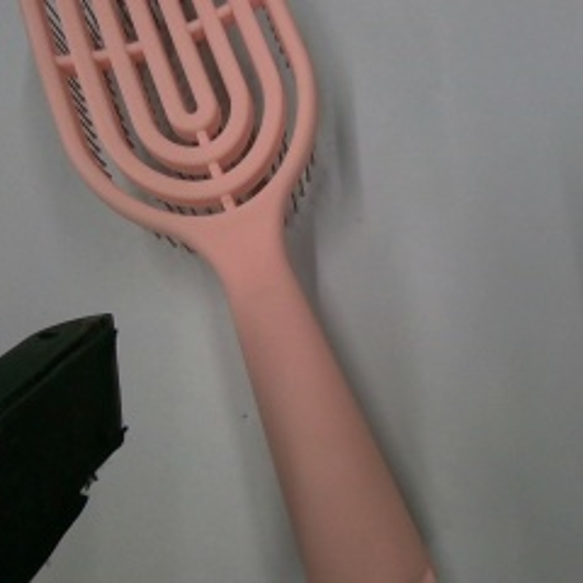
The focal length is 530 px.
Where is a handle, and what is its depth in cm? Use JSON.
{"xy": [360, 545], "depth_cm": 11.8}
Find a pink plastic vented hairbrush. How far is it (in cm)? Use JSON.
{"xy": [180, 91], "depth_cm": 15.2}
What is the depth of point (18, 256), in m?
0.168
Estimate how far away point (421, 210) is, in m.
0.176
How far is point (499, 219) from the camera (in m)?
0.176
